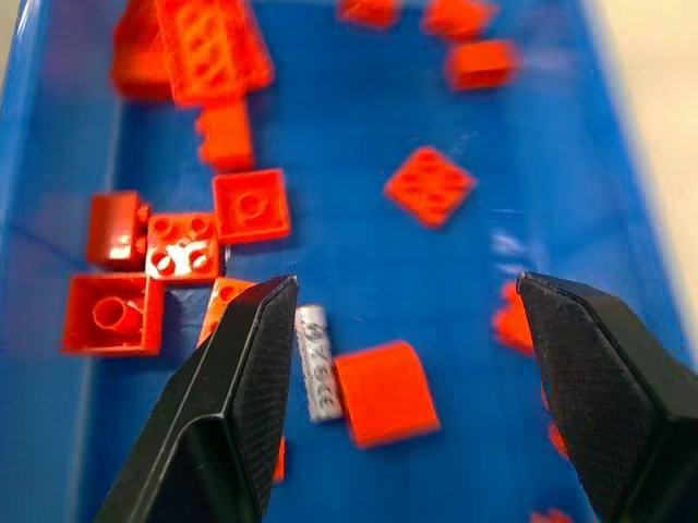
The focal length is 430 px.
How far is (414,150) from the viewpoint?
222mm

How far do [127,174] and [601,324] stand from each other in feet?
0.650

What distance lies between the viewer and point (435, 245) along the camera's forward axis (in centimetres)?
20.7

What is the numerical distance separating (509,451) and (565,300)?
0.409 ft

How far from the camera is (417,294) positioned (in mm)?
198

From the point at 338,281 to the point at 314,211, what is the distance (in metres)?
0.036

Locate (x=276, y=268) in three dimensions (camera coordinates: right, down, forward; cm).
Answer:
(-3.0, 0.3, 19.4)

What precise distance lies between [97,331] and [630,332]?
6.77 inches

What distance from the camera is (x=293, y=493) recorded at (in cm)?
16.3

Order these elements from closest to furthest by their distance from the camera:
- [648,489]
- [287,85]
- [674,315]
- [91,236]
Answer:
[648,489]
[674,315]
[91,236]
[287,85]

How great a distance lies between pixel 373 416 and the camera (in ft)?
0.522

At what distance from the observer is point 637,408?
61 mm

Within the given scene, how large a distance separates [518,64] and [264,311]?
0.211 meters

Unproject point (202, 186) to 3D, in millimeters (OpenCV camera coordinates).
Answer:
(-67, -35, 203)

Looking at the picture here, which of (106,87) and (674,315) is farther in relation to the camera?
(106,87)

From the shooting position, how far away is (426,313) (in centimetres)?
19.6

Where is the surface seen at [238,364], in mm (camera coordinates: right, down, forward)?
(-16, 16, 66)

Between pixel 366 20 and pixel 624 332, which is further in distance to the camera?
pixel 366 20

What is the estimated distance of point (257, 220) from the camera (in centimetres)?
19.2

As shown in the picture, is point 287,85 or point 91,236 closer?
point 91,236

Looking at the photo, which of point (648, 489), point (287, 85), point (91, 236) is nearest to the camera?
point (648, 489)

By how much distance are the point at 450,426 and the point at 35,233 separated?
0.173 m

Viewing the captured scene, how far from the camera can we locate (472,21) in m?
0.239
